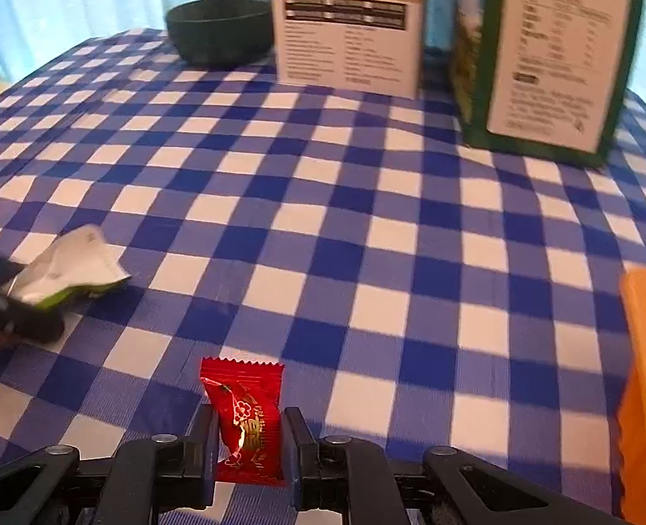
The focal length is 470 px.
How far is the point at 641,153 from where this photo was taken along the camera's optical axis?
0.380 metres

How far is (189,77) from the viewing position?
46.2 cm

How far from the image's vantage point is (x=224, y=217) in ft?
0.953

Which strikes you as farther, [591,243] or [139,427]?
[591,243]

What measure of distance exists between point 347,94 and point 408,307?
0.818ft

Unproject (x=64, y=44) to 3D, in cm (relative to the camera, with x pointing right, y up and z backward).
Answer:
(-61.0, 55.8, -98.0)

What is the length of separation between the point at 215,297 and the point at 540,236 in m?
0.202

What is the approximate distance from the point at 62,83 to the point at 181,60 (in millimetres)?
144

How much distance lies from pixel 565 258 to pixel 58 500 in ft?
0.941

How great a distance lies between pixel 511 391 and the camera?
210 millimetres

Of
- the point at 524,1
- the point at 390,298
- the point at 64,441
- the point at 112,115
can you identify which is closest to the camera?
the point at 64,441

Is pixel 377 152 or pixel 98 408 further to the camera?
pixel 377 152

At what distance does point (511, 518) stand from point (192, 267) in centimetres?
22.7

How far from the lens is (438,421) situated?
0.199 metres

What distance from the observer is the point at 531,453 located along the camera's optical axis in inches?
7.38

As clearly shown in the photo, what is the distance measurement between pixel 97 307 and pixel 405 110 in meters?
0.292

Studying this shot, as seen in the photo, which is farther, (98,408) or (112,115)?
(112,115)

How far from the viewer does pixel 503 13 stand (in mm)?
284

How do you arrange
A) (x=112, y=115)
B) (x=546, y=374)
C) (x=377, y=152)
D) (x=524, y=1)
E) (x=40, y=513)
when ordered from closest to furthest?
(x=40, y=513) < (x=546, y=374) < (x=524, y=1) < (x=377, y=152) < (x=112, y=115)

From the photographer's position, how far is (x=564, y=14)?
0.273 meters

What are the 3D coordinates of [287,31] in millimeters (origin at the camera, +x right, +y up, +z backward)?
(-26, 214, -410)

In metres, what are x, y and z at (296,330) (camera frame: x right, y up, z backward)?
(-0.012, -0.033, -0.233)

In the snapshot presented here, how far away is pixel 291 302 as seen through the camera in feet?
0.806
